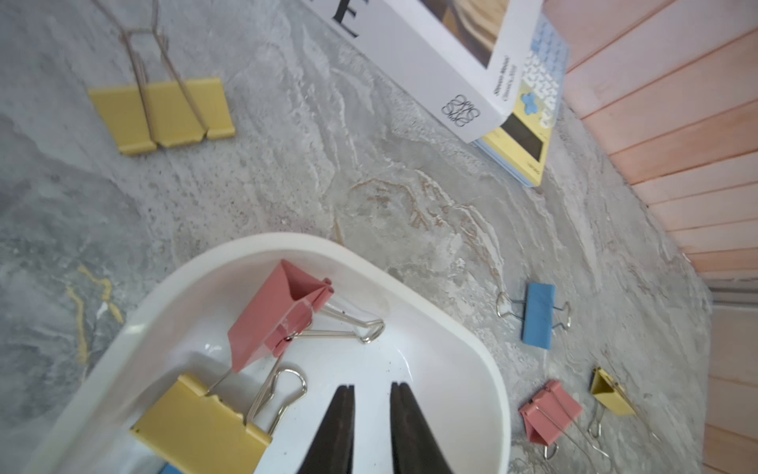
If this image were spun half a turn, would the gripper appear left of the pink clip seen at (556,403)?
no
Would a small leftward step of the gripper, as seen by the wrist camera, shrink its side-to-side gap to the pink clip seen at (556,403)?
no
Sliding the camera sideways to centre the yellow clip seen at (606,389), which way should it move, left or right?
right
